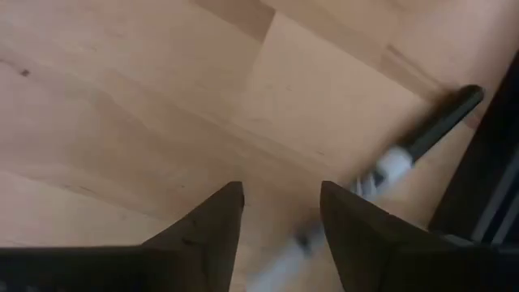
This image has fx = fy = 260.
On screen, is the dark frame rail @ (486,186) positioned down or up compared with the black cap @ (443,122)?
down
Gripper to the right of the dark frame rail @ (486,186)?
no
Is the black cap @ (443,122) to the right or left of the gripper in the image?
right
